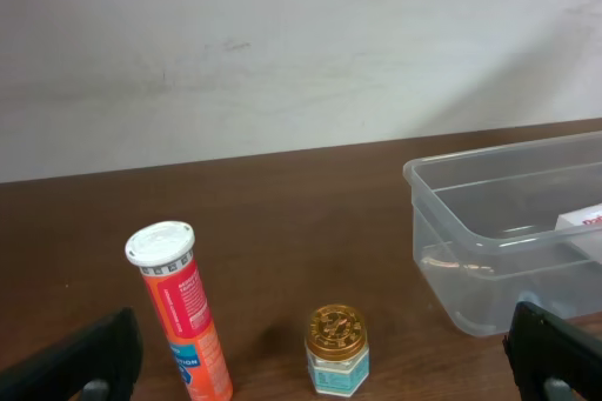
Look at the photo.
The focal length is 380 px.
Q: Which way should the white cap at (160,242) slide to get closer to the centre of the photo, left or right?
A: Right
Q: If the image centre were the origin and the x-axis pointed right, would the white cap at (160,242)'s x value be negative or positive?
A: Negative
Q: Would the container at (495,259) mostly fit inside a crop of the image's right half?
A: Yes
